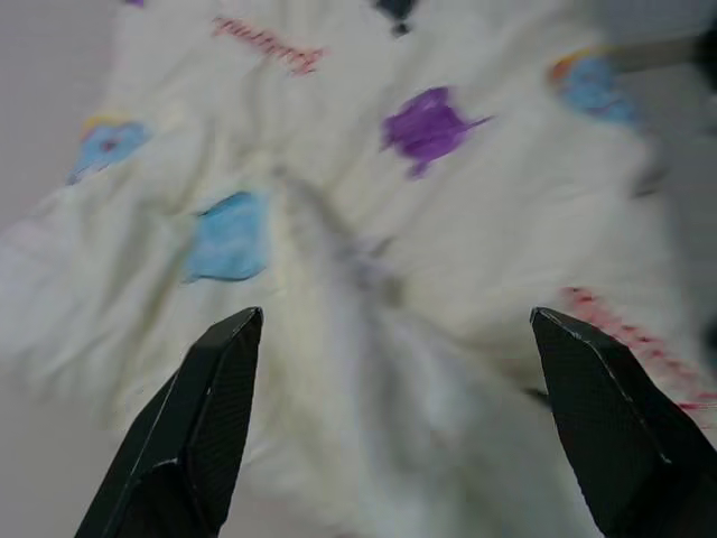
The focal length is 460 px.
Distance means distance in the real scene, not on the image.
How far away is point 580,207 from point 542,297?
0.083 meters

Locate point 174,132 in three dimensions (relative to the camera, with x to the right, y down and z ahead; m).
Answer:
(-0.149, -0.105, 0.369)

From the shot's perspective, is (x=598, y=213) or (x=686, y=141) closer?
(x=598, y=213)

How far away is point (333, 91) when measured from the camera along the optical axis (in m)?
0.486

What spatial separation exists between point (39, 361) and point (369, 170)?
11.67 inches

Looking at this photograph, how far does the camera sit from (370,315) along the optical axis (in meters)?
0.277

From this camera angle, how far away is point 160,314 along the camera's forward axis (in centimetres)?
30.6

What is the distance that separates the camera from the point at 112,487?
0.064 m

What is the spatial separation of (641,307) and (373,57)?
355mm

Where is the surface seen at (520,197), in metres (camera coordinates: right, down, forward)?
(0.134, -0.053, 0.371)

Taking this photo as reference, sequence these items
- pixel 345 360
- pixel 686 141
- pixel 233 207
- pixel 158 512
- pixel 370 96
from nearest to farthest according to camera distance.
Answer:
pixel 158 512, pixel 345 360, pixel 233 207, pixel 370 96, pixel 686 141

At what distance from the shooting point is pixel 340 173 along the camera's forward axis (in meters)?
0.438

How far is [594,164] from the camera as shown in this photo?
0.369 meters

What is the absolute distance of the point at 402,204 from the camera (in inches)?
15.74

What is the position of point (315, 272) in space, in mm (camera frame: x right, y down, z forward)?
(-25, 6, 277)

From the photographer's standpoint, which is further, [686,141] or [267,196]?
[686,141]

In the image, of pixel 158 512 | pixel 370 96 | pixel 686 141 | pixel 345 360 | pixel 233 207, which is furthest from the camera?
pixel 686 141

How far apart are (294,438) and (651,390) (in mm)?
243

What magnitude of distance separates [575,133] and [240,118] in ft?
1.074

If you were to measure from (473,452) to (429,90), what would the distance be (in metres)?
0.340

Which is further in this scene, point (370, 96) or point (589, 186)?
point (370, 96)

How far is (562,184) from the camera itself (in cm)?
36.7

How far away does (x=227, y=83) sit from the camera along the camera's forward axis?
0.499m
